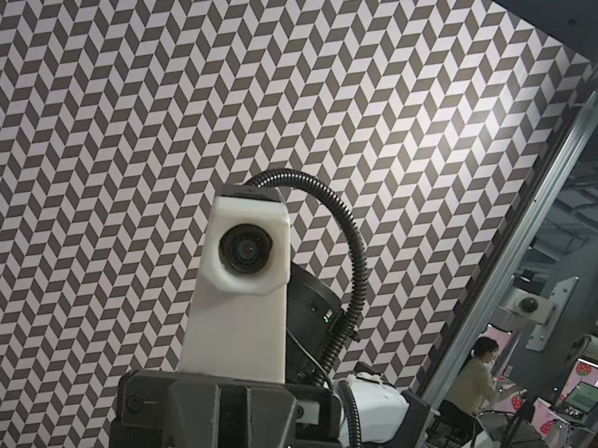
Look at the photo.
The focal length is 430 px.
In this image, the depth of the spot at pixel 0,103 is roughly 633mm.
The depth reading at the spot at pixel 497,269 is 724mm.
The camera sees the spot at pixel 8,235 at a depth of 636mm.
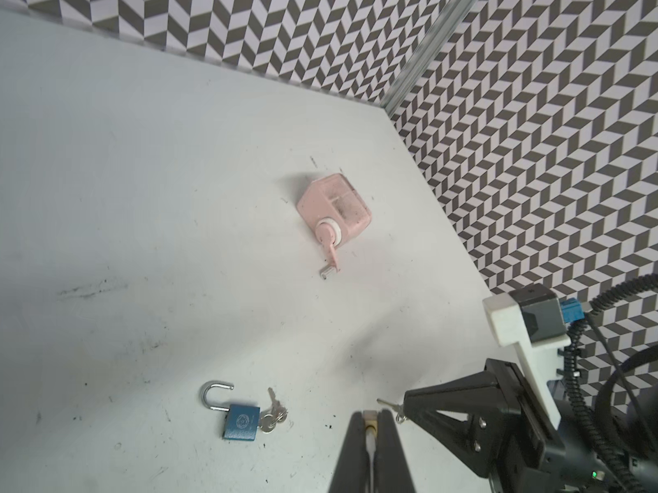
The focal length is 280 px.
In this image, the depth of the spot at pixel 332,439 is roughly 261mm.
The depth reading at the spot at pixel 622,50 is 413mm.
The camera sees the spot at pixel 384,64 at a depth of 627mm.
